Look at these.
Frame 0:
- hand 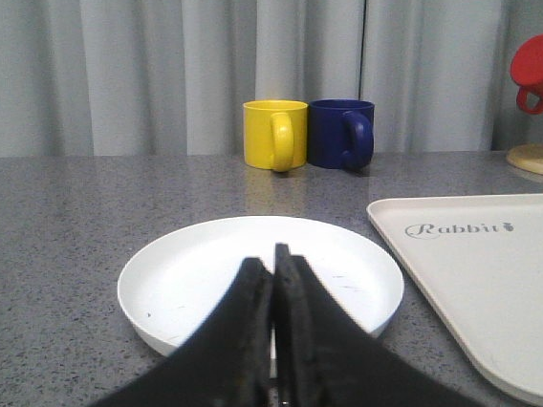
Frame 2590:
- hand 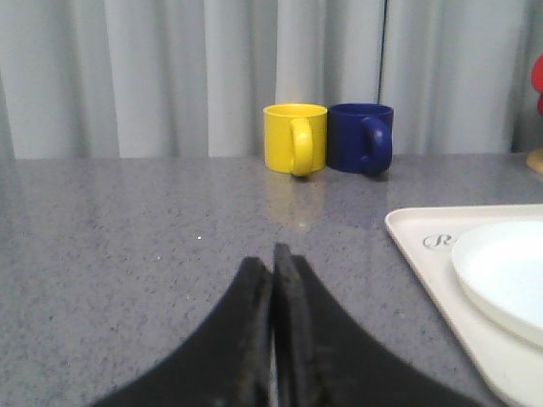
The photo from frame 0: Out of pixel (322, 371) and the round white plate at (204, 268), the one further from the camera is the round white plate at (204, 268).
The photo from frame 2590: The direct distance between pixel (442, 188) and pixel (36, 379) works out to 46 centimetres.
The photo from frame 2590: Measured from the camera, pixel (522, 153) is 70 centimetres away.
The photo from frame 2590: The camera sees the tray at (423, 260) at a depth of 40 centimetres.
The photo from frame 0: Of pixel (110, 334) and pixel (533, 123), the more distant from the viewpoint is pixel (533, 123).
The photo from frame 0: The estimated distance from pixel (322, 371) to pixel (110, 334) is 25 centimetres.
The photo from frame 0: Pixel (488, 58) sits 65 centimetres from the camera.
